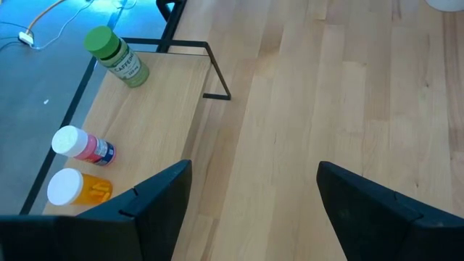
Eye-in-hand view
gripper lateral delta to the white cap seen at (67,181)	219 millimeters left
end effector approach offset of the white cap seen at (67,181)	154 millimeters
